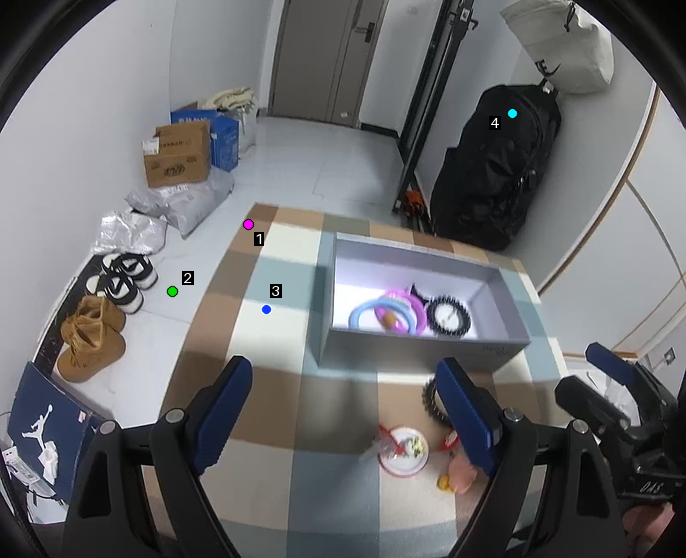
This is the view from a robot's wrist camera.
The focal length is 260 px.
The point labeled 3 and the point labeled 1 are 5 inches apart.
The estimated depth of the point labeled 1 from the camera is 12 inches.
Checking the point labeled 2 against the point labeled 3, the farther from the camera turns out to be the point labeled 2.
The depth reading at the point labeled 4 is 14 inches.
